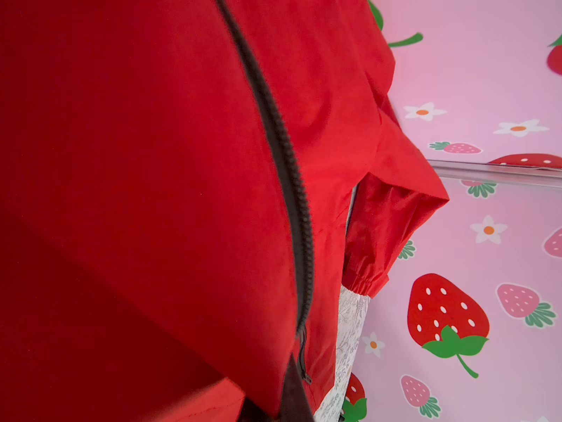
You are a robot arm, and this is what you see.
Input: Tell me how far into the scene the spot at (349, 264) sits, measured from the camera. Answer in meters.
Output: 0.359 m
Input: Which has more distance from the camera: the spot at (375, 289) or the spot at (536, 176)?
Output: the spot at (536, 176)
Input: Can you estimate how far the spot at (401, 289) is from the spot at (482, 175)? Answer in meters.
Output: 0.315 m
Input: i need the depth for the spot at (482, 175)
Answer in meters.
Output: 0.535 m
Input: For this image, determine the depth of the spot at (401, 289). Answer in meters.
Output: 0.625 m
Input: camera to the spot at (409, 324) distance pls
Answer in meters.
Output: 0.609 m
